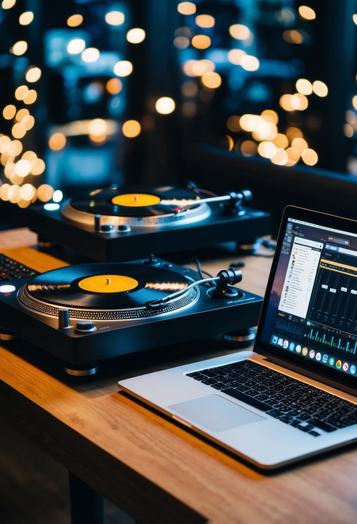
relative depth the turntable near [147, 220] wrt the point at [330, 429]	0.68 m
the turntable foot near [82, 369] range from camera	1.71 m
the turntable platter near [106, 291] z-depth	1.80 m
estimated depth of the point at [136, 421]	1.61 m
